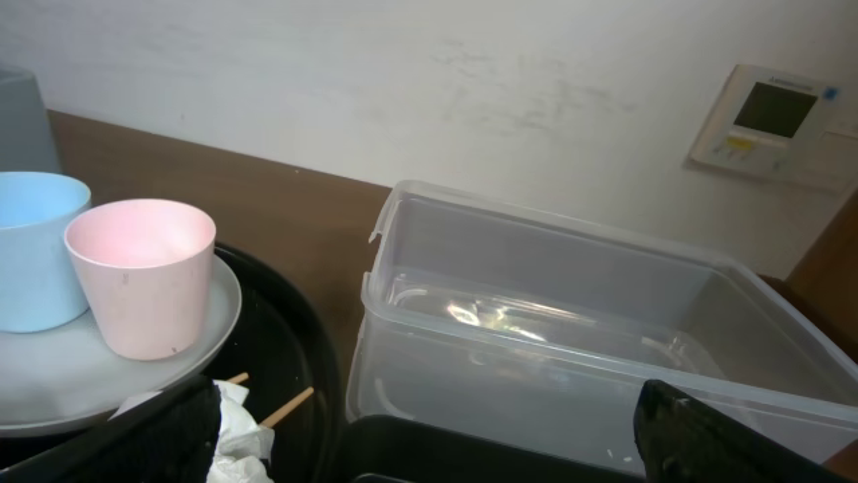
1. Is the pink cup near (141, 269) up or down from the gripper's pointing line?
In the end effector's frame, pointing straight at the pink cup near (141, 269) requires the gripper to move down.
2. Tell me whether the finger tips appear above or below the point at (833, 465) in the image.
In the image, the finger tips are above the point at (833, 465).
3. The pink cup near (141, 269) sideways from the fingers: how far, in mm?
For the pink cup near (141, 269): 155 millimeters to the left.
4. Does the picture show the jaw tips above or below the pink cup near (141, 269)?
The jaw tips appear below the pink cup near (141, 269) in the picture.
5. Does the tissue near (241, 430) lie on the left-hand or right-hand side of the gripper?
Left, no doubt.
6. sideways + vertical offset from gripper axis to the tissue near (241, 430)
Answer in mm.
In the gripper's frame, pointing the fingers straight at the tissue near (241, 430) calls for a shift of 89 millimeters to the left and 99 millimeters down.
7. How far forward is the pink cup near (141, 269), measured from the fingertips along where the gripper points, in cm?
13.4 centimeters more.
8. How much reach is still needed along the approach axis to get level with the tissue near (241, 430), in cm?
8.0 centimeters or so.
